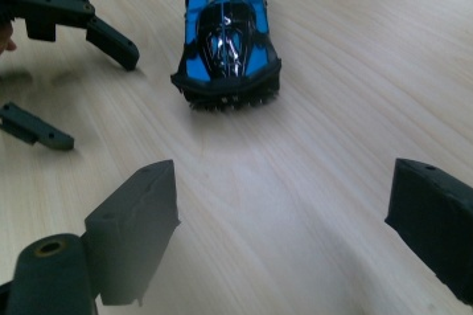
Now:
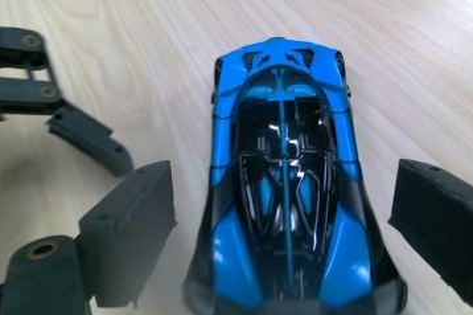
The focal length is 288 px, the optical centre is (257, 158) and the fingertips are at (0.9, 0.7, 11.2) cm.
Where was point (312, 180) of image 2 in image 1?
[239, 32]
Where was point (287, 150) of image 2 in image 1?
[226, 22]
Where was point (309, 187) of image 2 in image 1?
[238, 37]
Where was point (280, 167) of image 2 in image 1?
[221, 30]
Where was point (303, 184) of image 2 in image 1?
[234, 37]
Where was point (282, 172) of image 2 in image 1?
[222, 32]
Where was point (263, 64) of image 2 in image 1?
out of view
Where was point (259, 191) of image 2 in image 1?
[211, 43]
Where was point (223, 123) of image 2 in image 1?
[191, 25]
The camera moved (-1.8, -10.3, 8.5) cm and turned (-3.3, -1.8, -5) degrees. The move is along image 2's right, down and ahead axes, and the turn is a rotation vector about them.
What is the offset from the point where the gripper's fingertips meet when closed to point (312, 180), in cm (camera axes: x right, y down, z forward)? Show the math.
In image 1: (239, 32)
Lens distortion: small
With the camera's turn undone = (239, 32) rotated by (3.3, 1.8, 5) degrees = (260, 11)
Shift in y = 11 − 180 = -169 px
Pixels from centre = 11 − 158 = -147 px
Depth = (focal length × move down − pixels from centre × move ahead) ÷ shift = (288 × (-10.3) − (-147) × 8.5) ÷ (-169) = (-2966.4 − (-1249.5)) ÷ (-169) = -1716.9 ÷ (-169) = 10.2 cm
Right of the camera = (x − centre x) × depth ÷ focal length = (312 − 257) × 10.2 ÷ 288 = 1.9 cm
Down from the camera = (y − centre y) × depth ÷ focal length = (180 − 158) × 10.2 ÷ 288 = 0.8 cm
From the fingertips = (right, down, depth) − fingertips = (1.9, 0.8, 10.2) − (0.9, 0.7, 11.2) = (1.0, 0.1, -1.0) cm
Between the fingers? yes
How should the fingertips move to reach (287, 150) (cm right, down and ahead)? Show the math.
In image 1: (226, 22)
Lens distortion: small
With the camera's turn undone = (226, 22) rotated by (3.3, 1.8, 5) degrees = (247, 0)
Shift in y = 0 − 150 = -150 px
Pixels from centre = 0 − 158 = -158 px
Depth = (focal length × move down − pixels from centre × move ahead) ÷ shift = (288 × (-10.3) − (-158) × 8.5) ÷ (-150) = (-2966.4 − (-1343)) ÷ (-150) = -1623.4 ÷ (-150) = 10.8 cm
Right of the camera = (x − centre x) × depth ÷ focal length = (287 − 257) × 10.8 ÷ 288 = 1.1 cm
Down from the camera = (y − centre y) × depth ÷ focal length = (150 − 158) × 10.8 ÷ 288 = -0.3 cm
From the fingertips = (right, down, depth) − fingertips = (1.1, -0.3, 10.8) − (0.9, 0.7, 11.2) = (0.2, -1.0, -0.4) cm
Between the fingers? maybe
